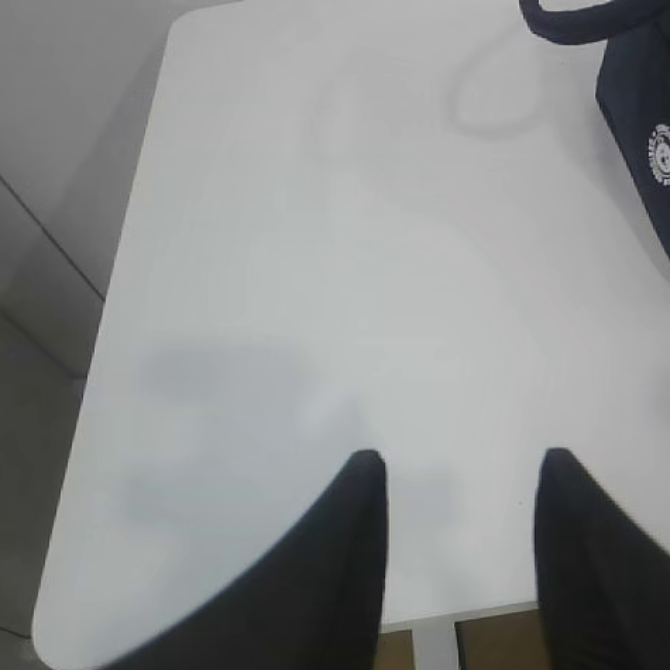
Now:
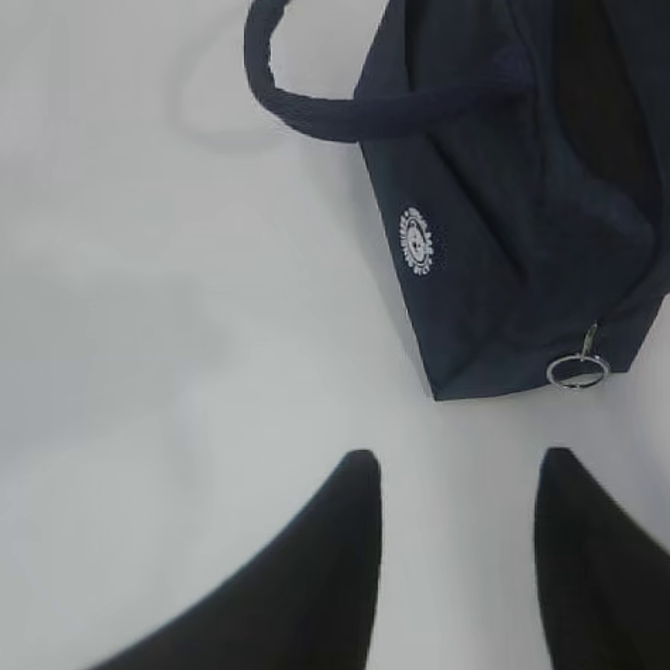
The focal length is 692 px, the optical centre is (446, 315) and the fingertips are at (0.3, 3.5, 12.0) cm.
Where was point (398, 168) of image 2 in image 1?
[643, 95]
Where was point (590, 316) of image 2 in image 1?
out of view
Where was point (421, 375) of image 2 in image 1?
out of view
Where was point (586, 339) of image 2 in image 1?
out of view
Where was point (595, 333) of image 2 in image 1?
out of view
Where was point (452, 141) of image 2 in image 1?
out of view
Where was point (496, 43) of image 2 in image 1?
out of view
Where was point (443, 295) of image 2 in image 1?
out of view
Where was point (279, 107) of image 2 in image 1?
[545, 26]
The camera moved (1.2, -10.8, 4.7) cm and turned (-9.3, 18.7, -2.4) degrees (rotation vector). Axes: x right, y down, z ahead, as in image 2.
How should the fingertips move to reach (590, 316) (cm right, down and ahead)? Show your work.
Same point in image 1: out of view, so can't triangulate
Depth ~ 27.8 cm
Right of the camera = (x - centre x) * depth / focal length = (590 - 446) * 27.8 / 692 = 5.8 cm
Down from the camera = (y - centre y) * depth / focal length = (316 - 315) * 27.8 / 692 = 0.0 cm
Offset = (right, down, depth) - fingertips = (5.8, 0.0, 27.8) - (0.3, 3.5, 12.0) = (5.5, -3.5, 15.8) cm
Is that point where the fingertips would close? no
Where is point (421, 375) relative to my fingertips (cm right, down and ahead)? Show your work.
Same point in image 1: out of view, so can't triangulate
Depth ~ 36.2 cm
Right of the camera = (x - centre x) * depth / focal length = (421 - 446) * 36.2 / 692 = -1.3 cm
Down from the camera = (y - centre y) * depth / focal length = (375 - 315) * 36.2 / 692 = 3.1 cm
Offset = (right, down, depth) - fingertips = (-1.3, 3.1, 36.2) - (0.3, 3.5, 12.0) = (-1.6, -0.4, 24.2) cm
Is that point where the fingertips would close? no
